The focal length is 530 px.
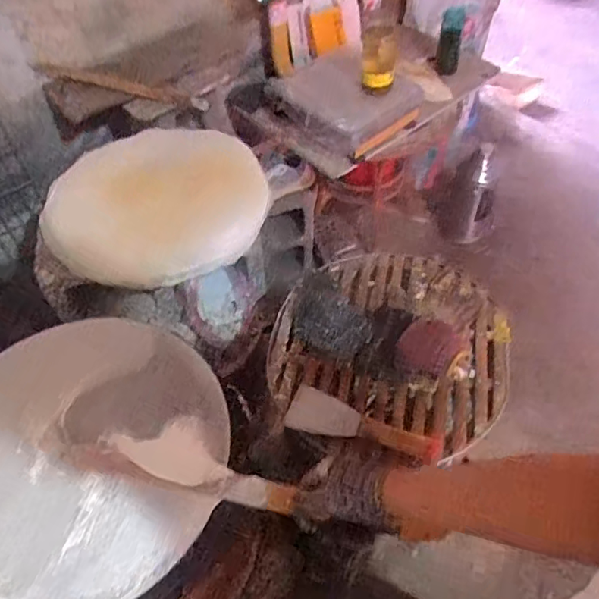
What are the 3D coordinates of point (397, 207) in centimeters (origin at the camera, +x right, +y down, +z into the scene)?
(34.2, -32.0, 184.0)

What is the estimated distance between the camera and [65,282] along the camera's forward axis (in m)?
0.912

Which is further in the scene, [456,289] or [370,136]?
[370,136]

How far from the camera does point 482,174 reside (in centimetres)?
171.8

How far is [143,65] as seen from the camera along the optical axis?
53.56 inches

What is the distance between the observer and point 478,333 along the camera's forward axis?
0.863m

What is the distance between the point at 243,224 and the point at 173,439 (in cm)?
39.4

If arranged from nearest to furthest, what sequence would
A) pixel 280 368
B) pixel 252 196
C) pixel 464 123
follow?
pixel 280 368 < pixel 252 196 < pixel 464 123

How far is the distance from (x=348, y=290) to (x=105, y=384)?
1.441 ft

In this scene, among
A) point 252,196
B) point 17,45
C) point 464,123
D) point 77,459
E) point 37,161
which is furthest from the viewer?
point 464,123

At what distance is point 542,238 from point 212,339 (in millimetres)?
1451

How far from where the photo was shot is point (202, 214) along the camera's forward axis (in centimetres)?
92.6

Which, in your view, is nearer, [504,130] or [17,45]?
[17,45]

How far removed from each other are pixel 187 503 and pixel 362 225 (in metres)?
1.423

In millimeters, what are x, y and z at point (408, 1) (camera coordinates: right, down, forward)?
(368, -1007, 1789)

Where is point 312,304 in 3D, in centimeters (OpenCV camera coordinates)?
(2.2, 0.8, 87.4)

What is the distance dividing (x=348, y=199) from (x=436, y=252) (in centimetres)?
43.8

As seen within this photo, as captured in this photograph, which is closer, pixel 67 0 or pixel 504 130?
pixel 67 0

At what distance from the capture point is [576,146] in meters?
2.121

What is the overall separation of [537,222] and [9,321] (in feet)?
5.963

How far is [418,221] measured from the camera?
6.259 ft

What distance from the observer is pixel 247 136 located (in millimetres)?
1656

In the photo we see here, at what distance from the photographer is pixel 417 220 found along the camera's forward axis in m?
1.903
